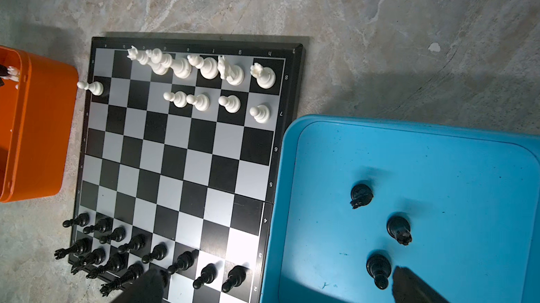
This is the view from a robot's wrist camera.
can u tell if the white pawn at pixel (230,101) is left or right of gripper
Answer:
Left, judging by the image.
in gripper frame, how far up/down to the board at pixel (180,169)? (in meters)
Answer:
The up/down move of the end effector in its own frame that lines it up with the board at pixel (180,169) is 0.047 meters down.
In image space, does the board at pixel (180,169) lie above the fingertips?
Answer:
Yes.
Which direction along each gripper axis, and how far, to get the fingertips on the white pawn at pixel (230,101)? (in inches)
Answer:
In the gripper's own frame, the offset from the fingertips to the white pawn at pixel (230,101) is 1.6 inches left, 0.9 inches up and 6.2 inches forward.
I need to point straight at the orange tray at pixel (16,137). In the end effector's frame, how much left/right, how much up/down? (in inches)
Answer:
It's 12.4 inches left and 1.2 inches down in the gripper's frame.
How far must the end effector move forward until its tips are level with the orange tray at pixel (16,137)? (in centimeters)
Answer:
Roughly 20.2 centimeters.
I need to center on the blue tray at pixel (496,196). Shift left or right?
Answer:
Right, as far as I can tell.
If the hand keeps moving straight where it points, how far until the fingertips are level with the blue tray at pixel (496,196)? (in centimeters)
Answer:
8.0 centimeters more.
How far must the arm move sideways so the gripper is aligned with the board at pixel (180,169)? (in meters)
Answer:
Should be 0.101 meters left.
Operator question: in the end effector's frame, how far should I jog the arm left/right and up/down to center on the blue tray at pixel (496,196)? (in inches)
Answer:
In the end effector's frame, pointing the fingers straight at the blue tray at pixel (496,196) calls for a shift of 6.7 inches right and 0.9 inches down.
